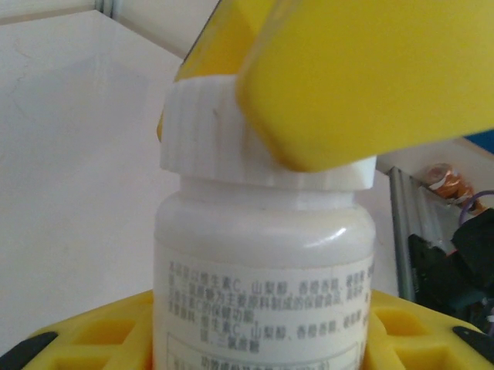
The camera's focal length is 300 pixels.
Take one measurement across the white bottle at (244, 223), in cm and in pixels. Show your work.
Real size ≈ 4.2 cm
Endpoints: (156, 221), (374, 227)
Size in the image = sqrt((374 - 156)^2 + (227 - 221)^2) = 218 px
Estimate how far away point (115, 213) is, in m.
0.322
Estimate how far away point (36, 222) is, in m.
0.283
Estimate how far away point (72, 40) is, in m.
0.513
